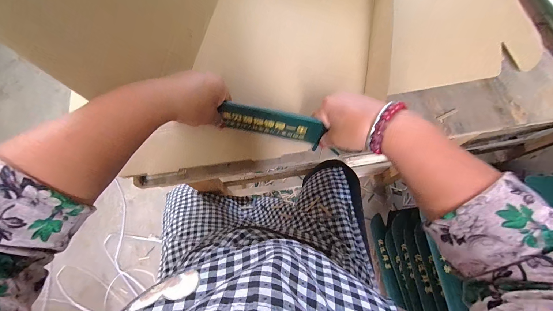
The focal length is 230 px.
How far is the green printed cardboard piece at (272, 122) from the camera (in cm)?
34.9
